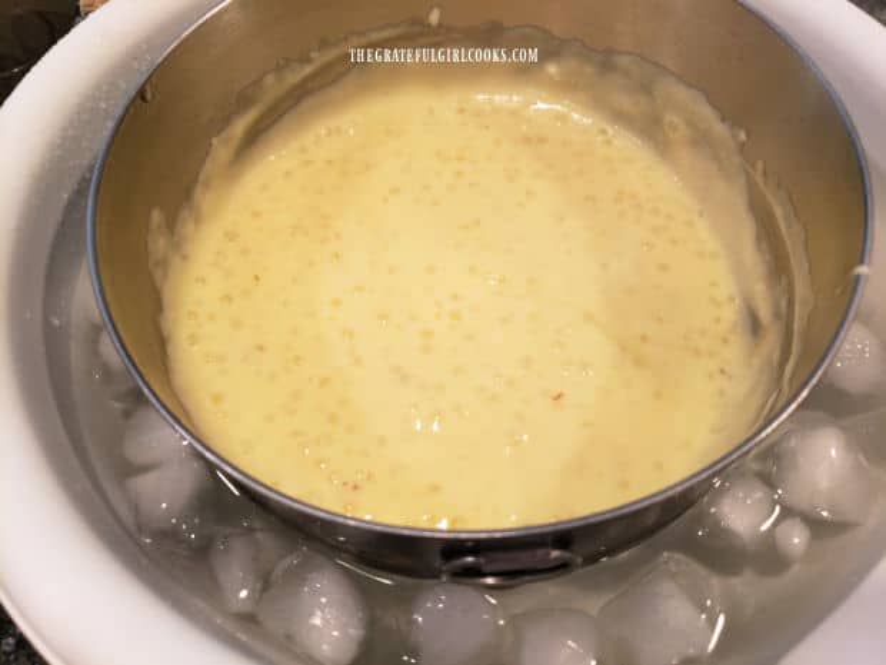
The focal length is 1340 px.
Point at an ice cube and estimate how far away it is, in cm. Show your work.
Position in the image: (823, 475)
Opposite edges: (779, 441), (869, 509)
Size in the image = √((869 - 779)² + (509 - 441)²) = 113 px
Actual size ≈ 3.0 cm
Distance from the camera = focal length × actual size / size in the image = 1340 × 3.0 / 113 = 35.6 cm
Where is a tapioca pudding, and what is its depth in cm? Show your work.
Position in the image: (463, 302)
Opposite edges: (163, 285), (763, 323)
Size in the image = √((763 - 163)² + (323 - 285)²) = 601 px
Actual size ≈ 17.5 cm
Distance from the camera = focal length × actual size / size in the image = 1340 × 17.5 / 601 = 39.0 cm
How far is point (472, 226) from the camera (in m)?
0.409
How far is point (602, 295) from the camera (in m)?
0.391
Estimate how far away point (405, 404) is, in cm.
36.3
